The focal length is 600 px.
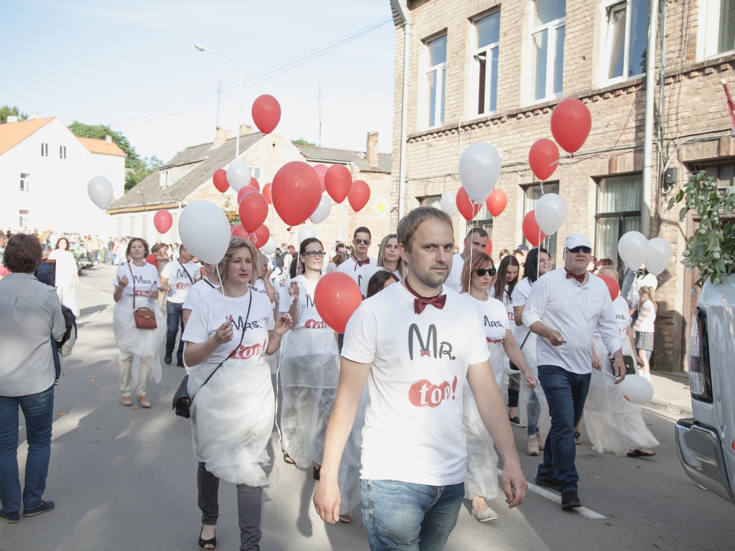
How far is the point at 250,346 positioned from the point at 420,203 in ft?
42.2

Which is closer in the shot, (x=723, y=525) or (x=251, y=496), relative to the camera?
(x=251, y=496)

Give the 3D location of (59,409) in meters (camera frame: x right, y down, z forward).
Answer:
(-3.70, 1.61, 7.10)

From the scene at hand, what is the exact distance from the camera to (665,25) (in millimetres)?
10341

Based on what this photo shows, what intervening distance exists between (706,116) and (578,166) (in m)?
2.46

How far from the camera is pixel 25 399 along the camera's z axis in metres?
4.15

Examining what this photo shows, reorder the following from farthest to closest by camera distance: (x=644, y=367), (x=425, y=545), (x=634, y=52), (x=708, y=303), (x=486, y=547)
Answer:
1. (x=634, y=52)
2. (x=644, y=367)
3. (x=486, y=547)
4. (x=708, y=303)
5. (x=425, y=545)

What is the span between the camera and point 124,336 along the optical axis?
726 cm

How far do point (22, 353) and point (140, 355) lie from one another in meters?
3.15

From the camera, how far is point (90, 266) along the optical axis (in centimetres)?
3870

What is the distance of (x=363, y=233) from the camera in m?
7.38

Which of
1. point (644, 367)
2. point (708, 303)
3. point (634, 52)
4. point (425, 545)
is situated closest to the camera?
point (425, 545)

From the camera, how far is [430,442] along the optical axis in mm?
2424

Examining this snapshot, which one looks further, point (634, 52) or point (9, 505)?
point (634, 52)

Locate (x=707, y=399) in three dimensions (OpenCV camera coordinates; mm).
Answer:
(1798, 656, 3202)

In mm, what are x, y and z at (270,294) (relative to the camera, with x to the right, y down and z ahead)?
(-931, 179, 5744)

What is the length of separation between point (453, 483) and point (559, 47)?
12223 mm

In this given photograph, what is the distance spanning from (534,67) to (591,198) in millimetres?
3524

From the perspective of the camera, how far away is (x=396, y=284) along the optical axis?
2.60 meters

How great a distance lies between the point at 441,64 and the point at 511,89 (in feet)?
10.1

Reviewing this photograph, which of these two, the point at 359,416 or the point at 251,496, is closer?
the point at 251,496

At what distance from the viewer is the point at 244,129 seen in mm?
44851

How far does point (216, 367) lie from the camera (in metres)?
3.74
